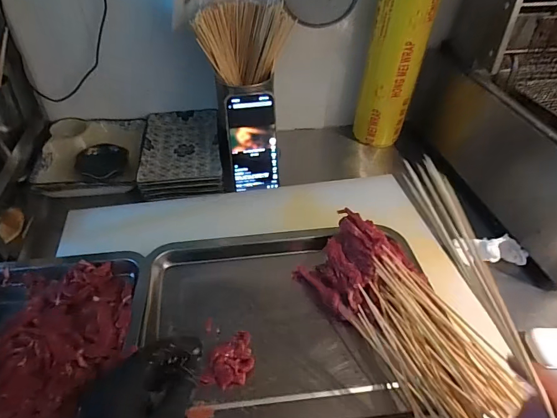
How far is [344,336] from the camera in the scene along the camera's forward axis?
1.448 ft

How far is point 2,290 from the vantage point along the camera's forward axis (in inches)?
18.87

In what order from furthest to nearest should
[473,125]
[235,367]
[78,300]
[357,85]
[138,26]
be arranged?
[357,85], [473,125], [138,26], [78,300], [235,367]

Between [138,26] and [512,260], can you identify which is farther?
[138,26]

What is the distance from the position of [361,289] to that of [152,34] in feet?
1.672

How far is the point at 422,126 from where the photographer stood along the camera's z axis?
787 mm

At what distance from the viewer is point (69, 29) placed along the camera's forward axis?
585 mm

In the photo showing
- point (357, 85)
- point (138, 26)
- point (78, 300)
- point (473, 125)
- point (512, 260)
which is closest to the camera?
point (78, 300)

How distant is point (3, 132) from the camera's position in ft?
2.013

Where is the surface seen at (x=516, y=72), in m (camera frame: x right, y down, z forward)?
(0.361, -0.207, 0.605)

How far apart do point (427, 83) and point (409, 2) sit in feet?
0.695

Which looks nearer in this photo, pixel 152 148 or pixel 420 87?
pixel 152 148

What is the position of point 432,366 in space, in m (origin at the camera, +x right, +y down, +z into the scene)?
(0.149, 0.153, 0.383)

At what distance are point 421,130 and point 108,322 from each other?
0.671 meters

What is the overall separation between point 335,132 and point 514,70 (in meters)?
0.353

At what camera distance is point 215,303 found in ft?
1.565

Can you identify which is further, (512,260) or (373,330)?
(512,260)

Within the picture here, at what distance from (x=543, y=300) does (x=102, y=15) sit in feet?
2.467

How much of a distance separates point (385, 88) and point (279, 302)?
1.377ft

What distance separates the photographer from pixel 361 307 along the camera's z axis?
17.08 inches

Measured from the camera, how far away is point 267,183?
0.637 meters

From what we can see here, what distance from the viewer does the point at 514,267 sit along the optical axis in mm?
543

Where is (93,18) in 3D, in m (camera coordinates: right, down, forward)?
(-0.289, -0.298, 0.581)
